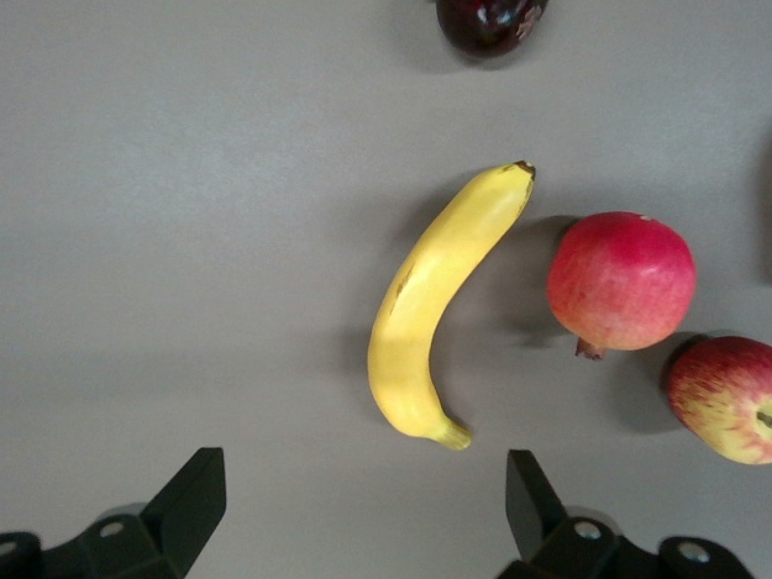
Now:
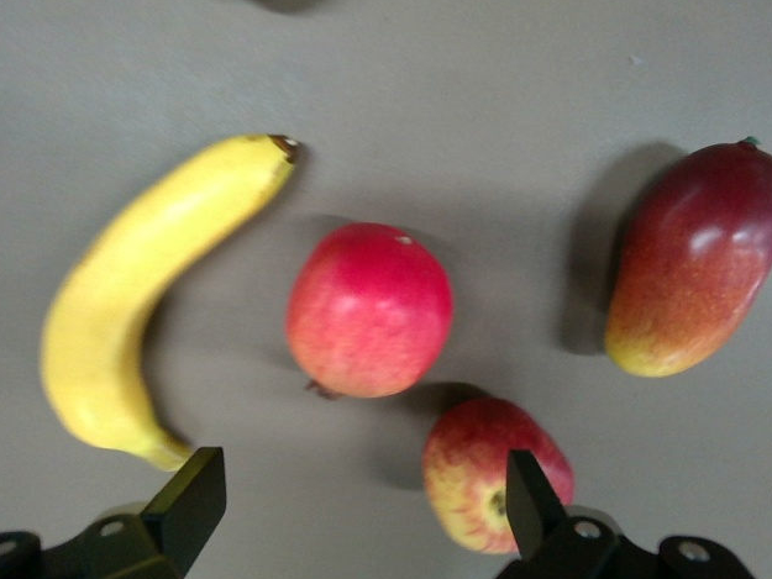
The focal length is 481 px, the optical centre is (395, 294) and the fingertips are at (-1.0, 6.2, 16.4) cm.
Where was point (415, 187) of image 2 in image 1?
[620, 177]
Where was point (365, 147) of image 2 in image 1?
[574, 156]
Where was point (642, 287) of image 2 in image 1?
out of view
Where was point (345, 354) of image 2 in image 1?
[632, 312]
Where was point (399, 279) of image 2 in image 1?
[660, 247]
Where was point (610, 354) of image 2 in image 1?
out of view
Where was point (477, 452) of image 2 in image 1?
[736, 377]
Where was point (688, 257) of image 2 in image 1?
out of view
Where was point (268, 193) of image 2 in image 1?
[522, 207]
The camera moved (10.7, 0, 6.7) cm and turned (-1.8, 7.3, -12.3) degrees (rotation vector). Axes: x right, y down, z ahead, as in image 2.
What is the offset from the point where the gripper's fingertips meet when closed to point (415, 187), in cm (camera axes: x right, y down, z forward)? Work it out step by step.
Same point in image 1: (620, 177)
Lens distortion: small
Corrected for the turn = (620, 177) rotated by (1.8, -7.3, 12.3) degrees = (571, 210)
Shift in x = 571 - 415 = 156 px
Pixels from centre = 571 - 395 = 176 px
Depth = (focal length * move right - pixels from centre * move ahead) / shift = (481 * 10.7 - 176 * 6.7) / 156 = (5146.7 - 1179.2) / 156 = 3967.5 / 156 = 25.4 cm
Right of the camera = (x - centre x) * depth / focal length = (415 - 395) * 25.4 / 481 = 1.1 cm
Down from the camera = (y - centre y) * depth / focal length = (187 - 294) * 25.4 / 481 = -5.7 cm
Offset = (right, down, depth) - fingertips = (1.1, -5.7, 25.4) - (-1.0, 6.2, 16.4) = (2.1, -11.9, 9.0) cm
Would closing now pinch that exact spot? no
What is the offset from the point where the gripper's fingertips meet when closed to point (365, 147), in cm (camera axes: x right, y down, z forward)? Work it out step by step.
Same point in image 1: (574, 156)
Lens distortion: small
Corrected for the turn = (574, 156) rotated by (1.8, -7.3, 12.3) degrees = (534, 179)
Shift in x = 534 - 365 = 169 px
Pixels from centre = 534 - 395 = 139 px
Depth = (focal length * move right - pixels from centre * move ahead) / shift = (481 * 10.7 - 139 * 6.7) / 169 = (5146.7 - 931.3) / 169 = 4215.4 / 169 = 24.9 cm
Right of the camera = (x - centre x) * depth / focal length = (365 - 395) * 24.9 / 481 = -1.6 cm
Down from the camera = (y - centre y) * depth / focal length = (147 - 294) * 24.9 / 481 = -7.6 cm
Offset = (right, down, depth) - fingertips = (-1.6, -7.6, 24.9) - (-1.0, 6.2, 16.4) = (-0.6, -13.8, 8.5) cm
Would closing now pinch that exact spot? no
